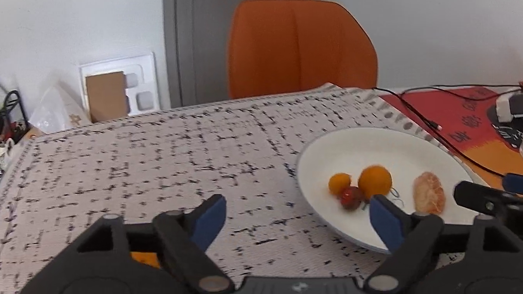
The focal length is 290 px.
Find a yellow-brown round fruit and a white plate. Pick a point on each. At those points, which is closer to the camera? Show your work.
Yellow-brown round fruit: pixel (374, 180), depth ≈ 29.4 cm
White plate: pixel (348, 150), depth ≈ 35.3 cm
Depths: 29.4 < 35.3
Answer: yellow-brown round fruit
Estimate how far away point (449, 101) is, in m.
0.602
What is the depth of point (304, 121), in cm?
44.4
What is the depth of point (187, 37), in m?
1.463
